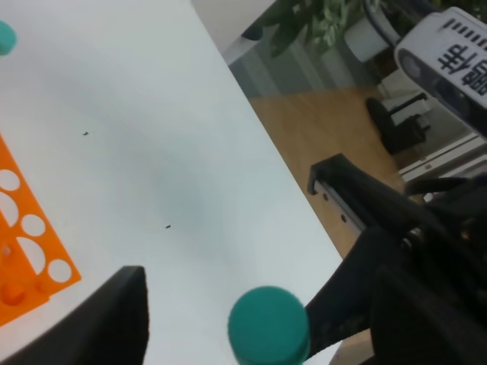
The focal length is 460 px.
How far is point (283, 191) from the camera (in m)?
0.677
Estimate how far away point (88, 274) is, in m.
0.372
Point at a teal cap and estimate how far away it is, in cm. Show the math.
Location: (7, 34)
Opposite edges: (8, 25), (8, 53)
Span in the image = 53 − 25 = 28 px
Actual span ≈ 1.9 cm
Distance = focal length × actual span / span in the image = 460 × 1.9 / 28 = 31.2 cm
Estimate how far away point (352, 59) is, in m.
4.266
